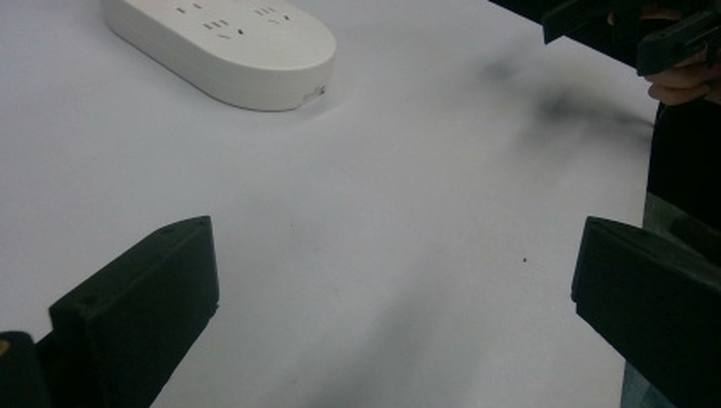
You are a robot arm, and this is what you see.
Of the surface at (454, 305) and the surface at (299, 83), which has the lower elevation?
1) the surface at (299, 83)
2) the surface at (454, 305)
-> 2
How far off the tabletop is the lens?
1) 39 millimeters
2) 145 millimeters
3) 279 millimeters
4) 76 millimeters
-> 2
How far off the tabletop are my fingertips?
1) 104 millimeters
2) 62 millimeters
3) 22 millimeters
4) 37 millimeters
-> 2
